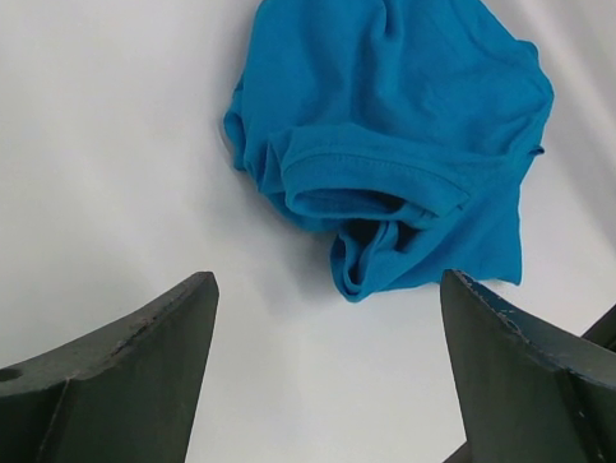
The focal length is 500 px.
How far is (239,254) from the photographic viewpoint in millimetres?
283

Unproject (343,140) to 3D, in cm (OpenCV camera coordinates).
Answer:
(1.6, -4.1, 22.4)

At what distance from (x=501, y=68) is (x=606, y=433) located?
0.272 meters

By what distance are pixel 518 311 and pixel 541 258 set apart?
0.287m

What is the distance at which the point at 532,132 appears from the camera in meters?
0.273

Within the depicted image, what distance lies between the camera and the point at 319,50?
281 mm

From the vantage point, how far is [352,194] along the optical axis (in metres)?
0.238

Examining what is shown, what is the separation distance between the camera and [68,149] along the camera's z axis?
26.6 centimetres

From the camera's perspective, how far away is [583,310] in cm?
36.5

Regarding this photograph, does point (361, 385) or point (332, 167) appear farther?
point (361, 385)

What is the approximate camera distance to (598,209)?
1.309ft

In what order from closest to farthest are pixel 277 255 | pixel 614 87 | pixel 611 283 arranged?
1. pixel 277 255
2. pixel 611 283
3. pixel 614 87

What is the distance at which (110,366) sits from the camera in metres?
0.082

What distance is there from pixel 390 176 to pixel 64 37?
20.0cm

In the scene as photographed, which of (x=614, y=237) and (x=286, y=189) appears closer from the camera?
(x=286, y=189)

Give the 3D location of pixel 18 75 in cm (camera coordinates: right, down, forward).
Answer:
(-15.2, -8.2, 26.7)

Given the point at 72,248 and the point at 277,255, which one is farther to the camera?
the point at 277,255

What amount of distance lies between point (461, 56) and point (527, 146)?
0.068 metres

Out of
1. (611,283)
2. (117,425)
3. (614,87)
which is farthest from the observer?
(614,87)

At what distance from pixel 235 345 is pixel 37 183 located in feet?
0.428

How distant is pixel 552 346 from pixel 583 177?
14.66 inches

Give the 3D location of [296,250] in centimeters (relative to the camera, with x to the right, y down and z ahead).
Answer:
(-0.6, 1.1, 29.6)

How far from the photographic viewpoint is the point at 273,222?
0.295 m
